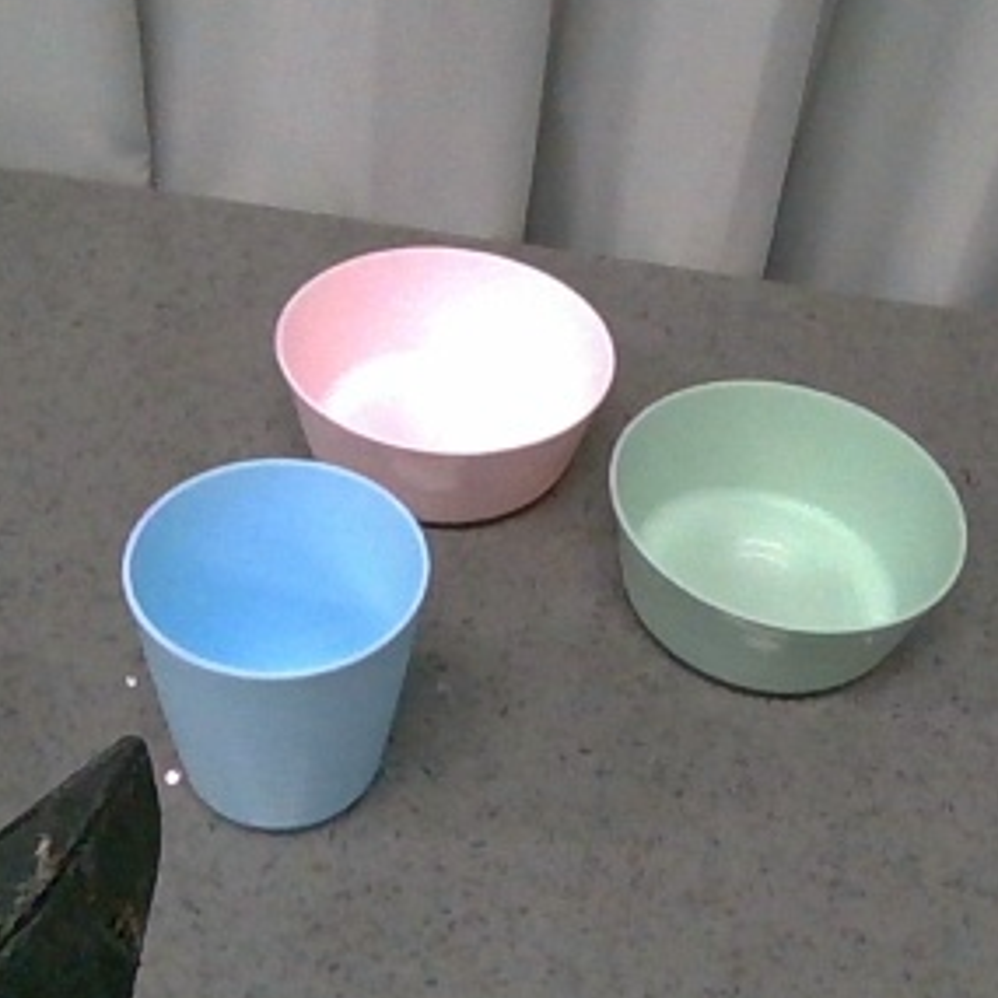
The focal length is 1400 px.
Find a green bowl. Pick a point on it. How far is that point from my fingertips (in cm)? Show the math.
Where the fingertips would meet: at (702, 778), depth: about 10.0 cm
Green bowl: at (789, 527), depth: about 50.9 cm
Forward = object depth - fingertip depth = 50.9 - 10.0 = 40.9 cm
Right of the fingertips: about 6.4 cm
Down from the fingertips: about 0.0 cm
Distance = sqrt(forward^2 + right^2 + down^2) = sqrt(40.9^2 + 6.4^2 + 0.0^2) = 41.4 cm
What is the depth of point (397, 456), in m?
0.456
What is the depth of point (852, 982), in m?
0.378
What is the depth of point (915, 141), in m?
0.630
